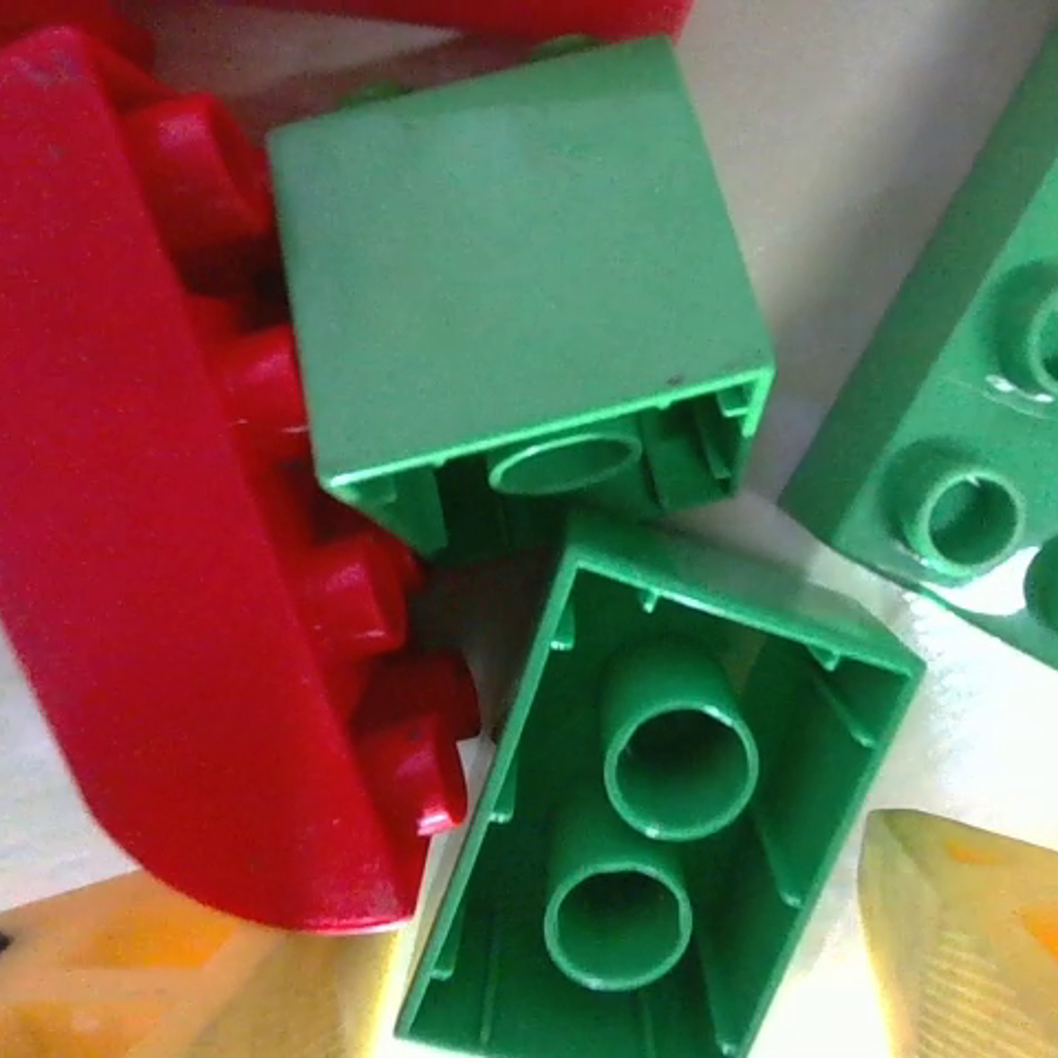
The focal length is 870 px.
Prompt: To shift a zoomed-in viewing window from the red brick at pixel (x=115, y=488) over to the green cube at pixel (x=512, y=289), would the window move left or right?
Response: Right

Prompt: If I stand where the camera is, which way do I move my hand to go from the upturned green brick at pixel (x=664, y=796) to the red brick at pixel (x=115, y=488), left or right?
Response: Left

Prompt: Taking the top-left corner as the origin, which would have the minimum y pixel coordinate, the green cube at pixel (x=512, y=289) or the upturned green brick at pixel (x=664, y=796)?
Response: The green cube

